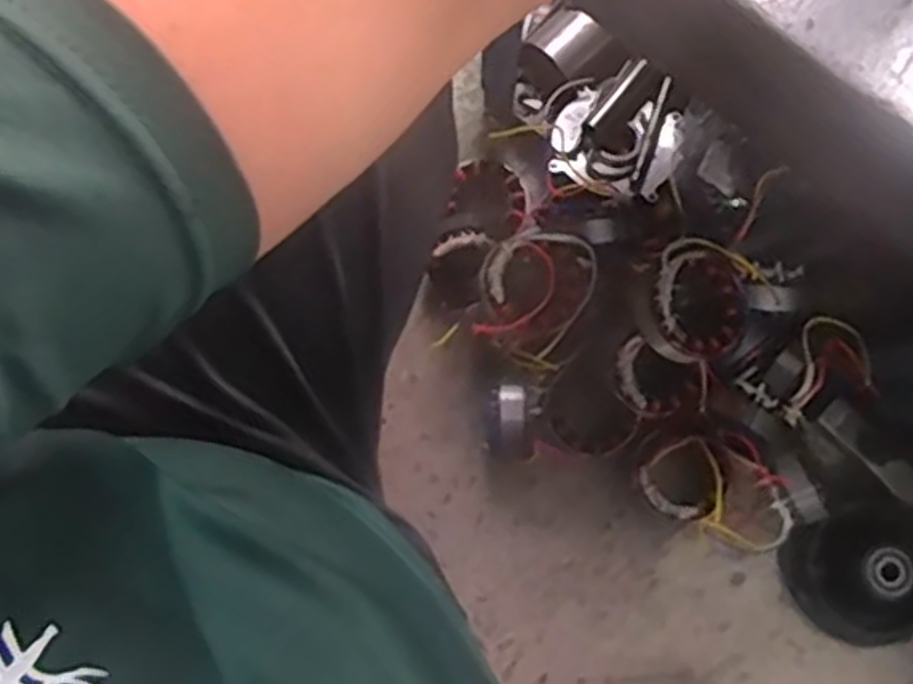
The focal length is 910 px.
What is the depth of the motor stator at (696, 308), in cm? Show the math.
Edge pixels: (688, 238), (688, 363)
True span: about 10.3 cm
Apparent span = 363 - 238 = 125 px
Distance from the camera = focal length * true span / apparent span = 910 * 10.3 / 125 = 75.0 cm
